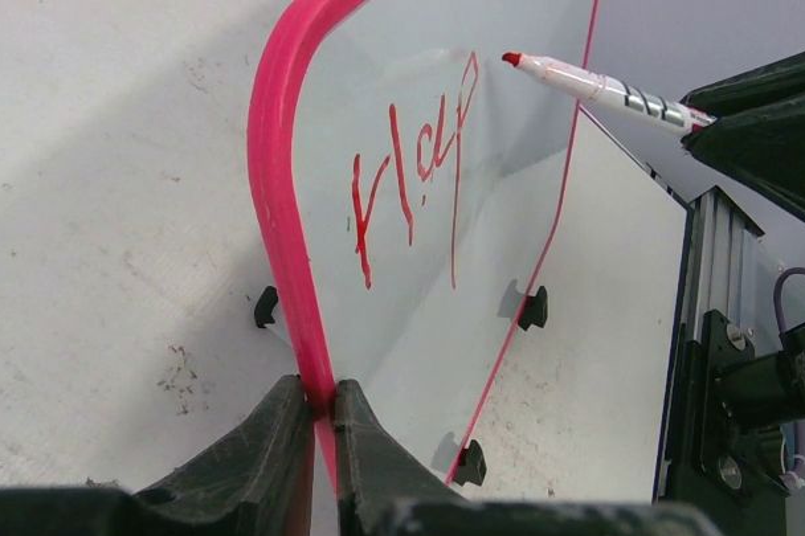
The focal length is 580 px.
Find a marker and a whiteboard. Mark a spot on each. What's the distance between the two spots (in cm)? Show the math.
Marker: pixel (591, 86), depth ≈ 18.1 cm
Whiteboard: pixel (432, 138), depth ≈ 15.3 cm
Gap in the image plane ≈ 6.1 cm
Depth gap = 18.1 - 15.3 = 2.8 cm
Distance = sqrt(gap in the image plane^2 + depth gap^2) = sqrt(6.1^2 + 2.8^2) = 6.7 cm
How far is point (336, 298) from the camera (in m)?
0.129
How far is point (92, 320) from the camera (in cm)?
29.1
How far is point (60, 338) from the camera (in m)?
0.281
